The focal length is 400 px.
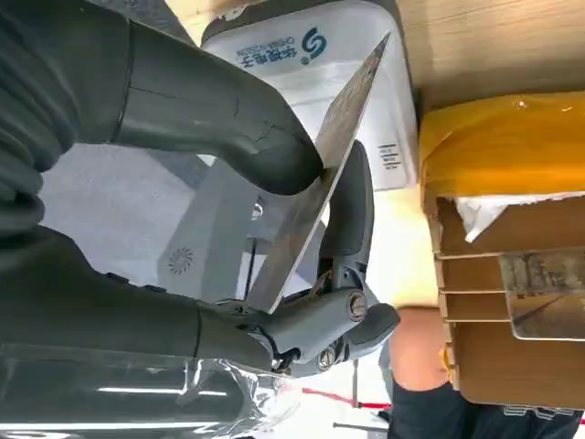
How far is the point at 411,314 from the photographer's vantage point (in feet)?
1.916

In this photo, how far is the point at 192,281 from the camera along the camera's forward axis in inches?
48.40

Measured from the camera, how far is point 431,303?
1.861 ft

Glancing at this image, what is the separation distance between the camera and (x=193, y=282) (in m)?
1.227
